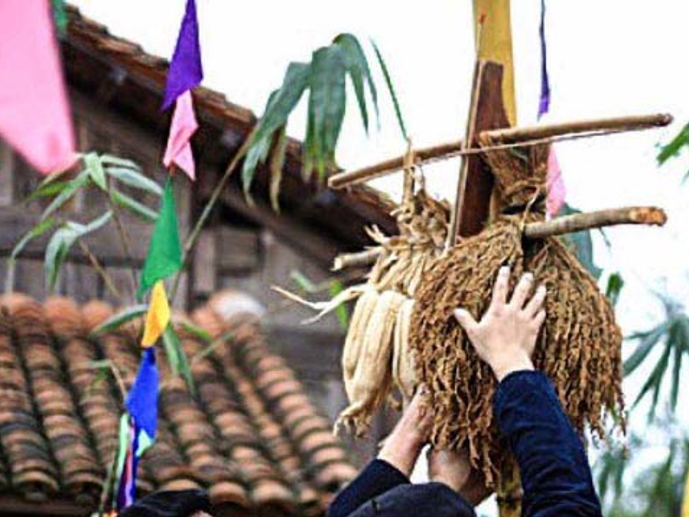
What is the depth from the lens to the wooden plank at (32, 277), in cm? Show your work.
Edge pixels: (32, 259), (32, 296)
Physical size across the view ≈ 17.8 cm
Size in pixels = 296 - 259 = 37 px
Focal length ≈ 1730 px
Distance = focal length × physical size / size in pixels = 1730 × 17.8 / 37 = 832.3 cm
